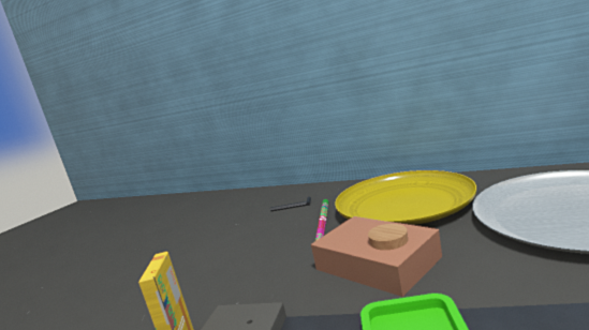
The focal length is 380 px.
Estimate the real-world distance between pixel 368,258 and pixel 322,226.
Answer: ~5.6 inches.
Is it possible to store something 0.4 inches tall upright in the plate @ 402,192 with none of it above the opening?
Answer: Yes.
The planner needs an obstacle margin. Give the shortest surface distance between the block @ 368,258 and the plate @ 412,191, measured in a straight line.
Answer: ~0.4 inches.
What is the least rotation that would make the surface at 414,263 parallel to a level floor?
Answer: ~90°.
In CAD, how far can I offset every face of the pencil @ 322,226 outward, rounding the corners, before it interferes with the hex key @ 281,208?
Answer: ~0.8 inches.
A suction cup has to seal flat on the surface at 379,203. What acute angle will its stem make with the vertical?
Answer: ~0°.
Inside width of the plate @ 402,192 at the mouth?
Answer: ~6.9 inches.
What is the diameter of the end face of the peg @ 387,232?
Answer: ~1.4 inches.
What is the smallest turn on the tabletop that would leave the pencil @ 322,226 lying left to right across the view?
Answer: ~82°.
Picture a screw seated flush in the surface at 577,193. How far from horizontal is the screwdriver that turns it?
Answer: ~90°.
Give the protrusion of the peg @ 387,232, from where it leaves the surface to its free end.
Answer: ~0.4 inches.
